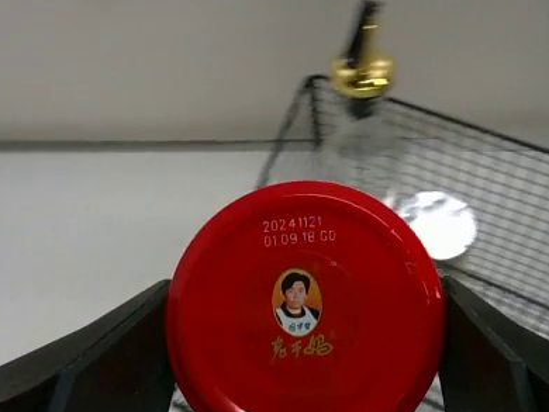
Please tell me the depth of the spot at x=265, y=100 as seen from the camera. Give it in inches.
25.9 inches.
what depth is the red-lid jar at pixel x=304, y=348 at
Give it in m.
0.119 metres.
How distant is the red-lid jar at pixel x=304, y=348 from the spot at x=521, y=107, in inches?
23.7 inches.
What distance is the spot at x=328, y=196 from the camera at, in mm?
126 millimetres.
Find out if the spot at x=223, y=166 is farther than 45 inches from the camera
No.
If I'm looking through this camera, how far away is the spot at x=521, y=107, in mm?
630 millimetres.
